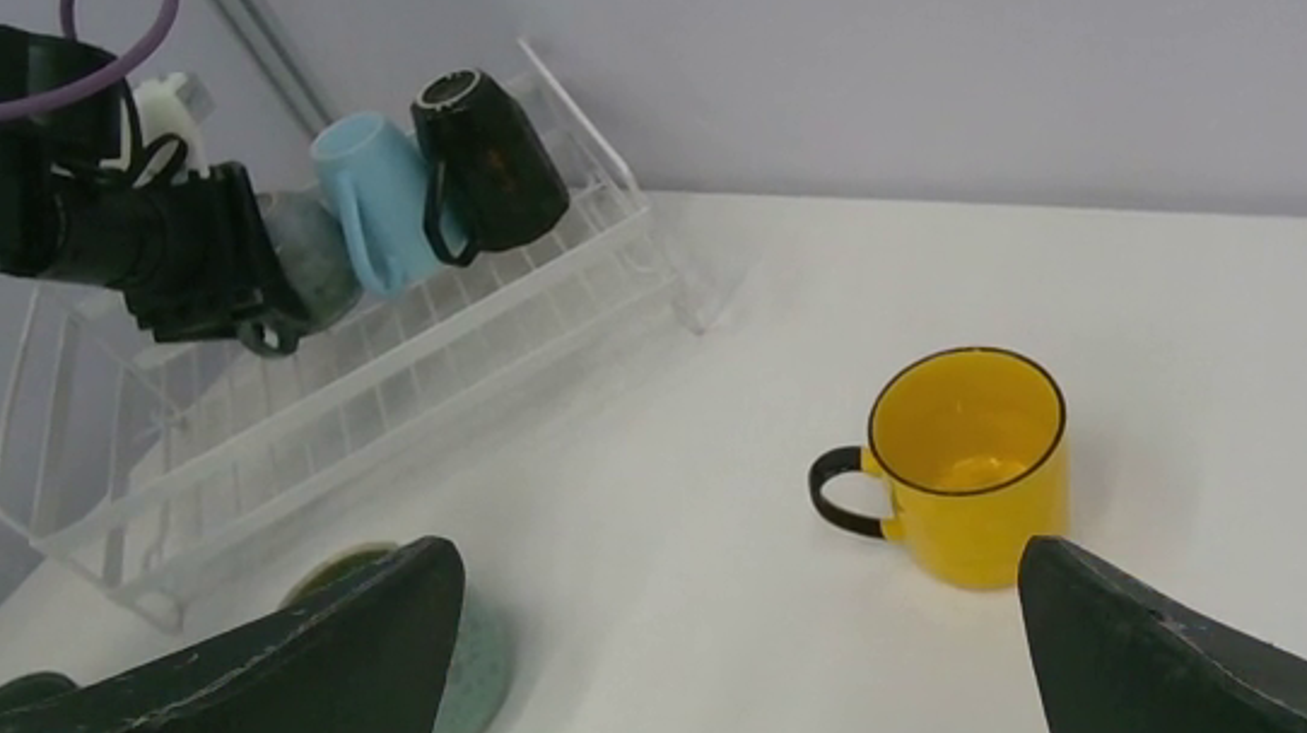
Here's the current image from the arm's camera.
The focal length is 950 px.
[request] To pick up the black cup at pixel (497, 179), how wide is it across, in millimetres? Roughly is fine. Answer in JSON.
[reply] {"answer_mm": 84}
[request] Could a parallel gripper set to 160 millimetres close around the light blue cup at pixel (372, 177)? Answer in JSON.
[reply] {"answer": true}
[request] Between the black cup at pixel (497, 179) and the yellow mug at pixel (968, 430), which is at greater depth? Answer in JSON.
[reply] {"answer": "black cup"}
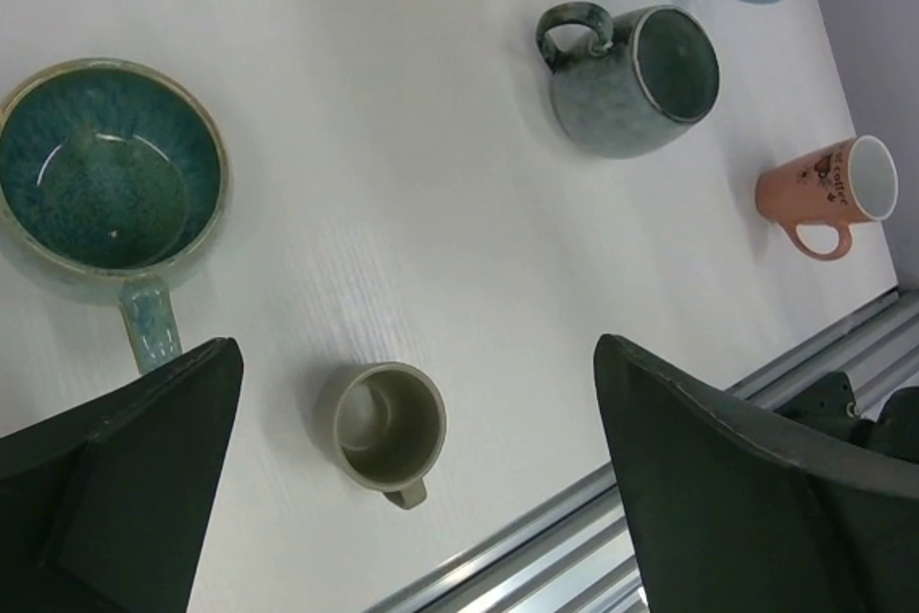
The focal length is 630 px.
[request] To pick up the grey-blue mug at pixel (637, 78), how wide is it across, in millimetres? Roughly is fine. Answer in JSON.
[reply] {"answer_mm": 111}
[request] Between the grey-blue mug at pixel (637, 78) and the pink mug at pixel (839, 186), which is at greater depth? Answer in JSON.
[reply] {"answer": "pink mug"}
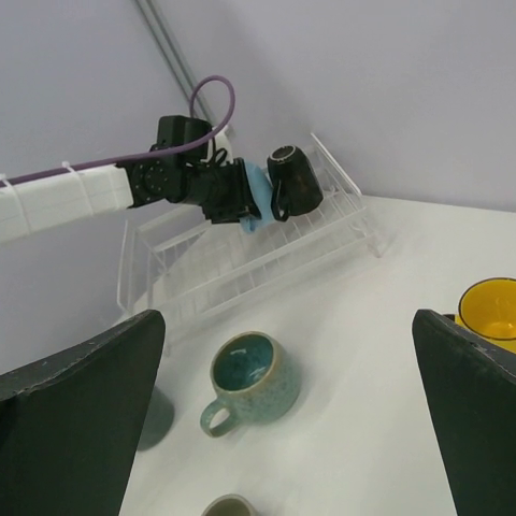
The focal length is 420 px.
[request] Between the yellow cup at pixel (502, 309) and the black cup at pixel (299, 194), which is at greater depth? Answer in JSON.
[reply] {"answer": "black cup"}
